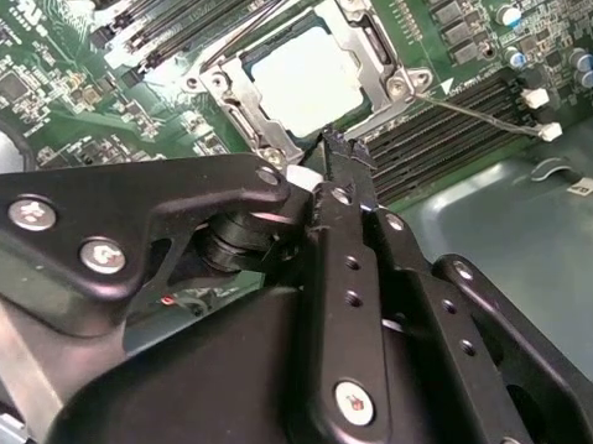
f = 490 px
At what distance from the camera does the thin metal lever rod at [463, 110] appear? 23.5cm.
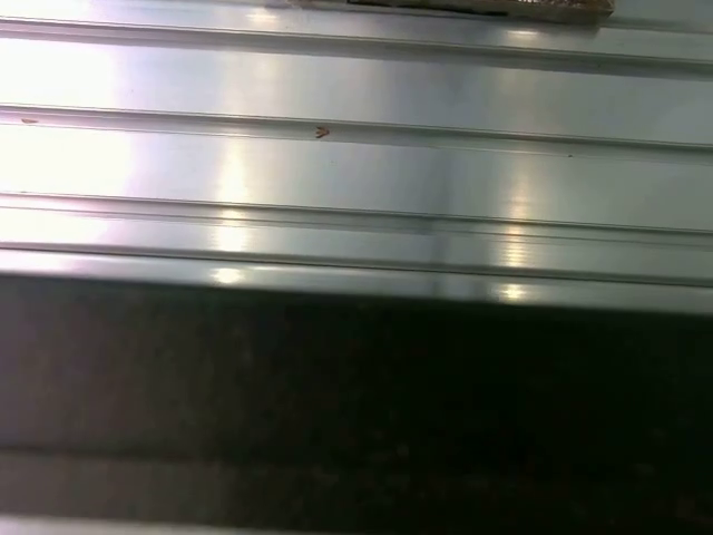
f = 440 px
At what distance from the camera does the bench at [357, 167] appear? 20.2cm.
